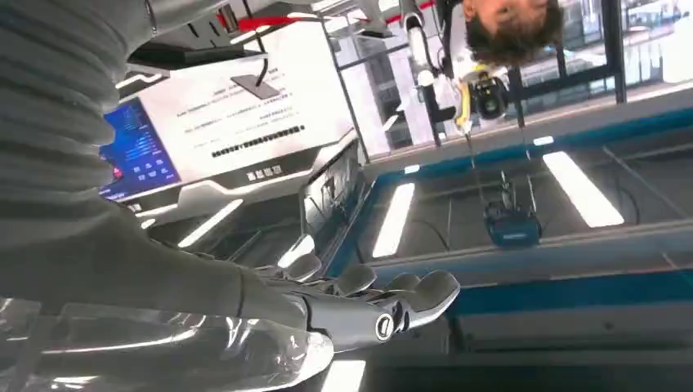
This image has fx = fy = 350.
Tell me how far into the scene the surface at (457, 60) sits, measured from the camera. around 1.79 meters
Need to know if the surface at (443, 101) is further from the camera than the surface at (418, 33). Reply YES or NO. YES
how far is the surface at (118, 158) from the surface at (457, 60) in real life around 6.76 meters
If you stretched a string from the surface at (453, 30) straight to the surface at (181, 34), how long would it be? around 1.26 meters
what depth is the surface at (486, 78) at around 1.85 meters
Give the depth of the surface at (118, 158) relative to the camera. around 6.53 meters
